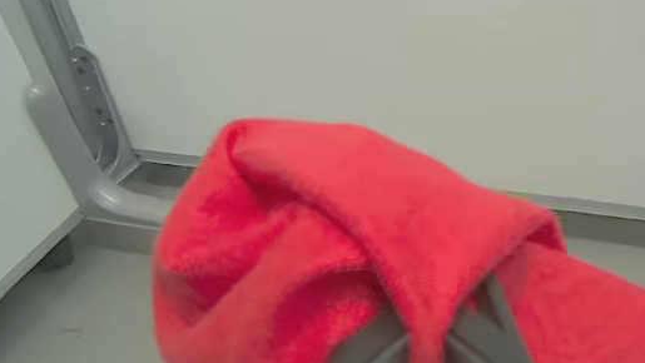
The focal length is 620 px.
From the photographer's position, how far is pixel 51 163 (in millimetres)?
776

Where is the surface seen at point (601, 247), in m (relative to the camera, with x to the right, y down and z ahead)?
(0.354, 0.084, 0.741)

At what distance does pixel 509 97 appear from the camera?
66.1 cm

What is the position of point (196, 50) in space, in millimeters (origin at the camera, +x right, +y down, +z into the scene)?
(-153, -161, 785)

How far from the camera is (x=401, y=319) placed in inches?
3.16

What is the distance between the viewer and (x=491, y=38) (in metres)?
0.629

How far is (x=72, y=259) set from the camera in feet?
2.891

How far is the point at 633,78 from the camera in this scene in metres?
0.594

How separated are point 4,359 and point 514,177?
63.5 cm

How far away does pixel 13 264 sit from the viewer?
74.4cm

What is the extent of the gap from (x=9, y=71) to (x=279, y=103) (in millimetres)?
294

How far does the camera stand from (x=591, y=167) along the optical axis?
672 millimetres

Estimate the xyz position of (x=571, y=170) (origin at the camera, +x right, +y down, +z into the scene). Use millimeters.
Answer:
(291, -12, 686)

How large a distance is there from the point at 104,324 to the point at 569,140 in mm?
590

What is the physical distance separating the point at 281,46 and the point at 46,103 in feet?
0.888

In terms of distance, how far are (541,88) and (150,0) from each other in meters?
0.469

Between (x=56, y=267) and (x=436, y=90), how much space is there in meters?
0.560

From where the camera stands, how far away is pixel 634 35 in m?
0.570
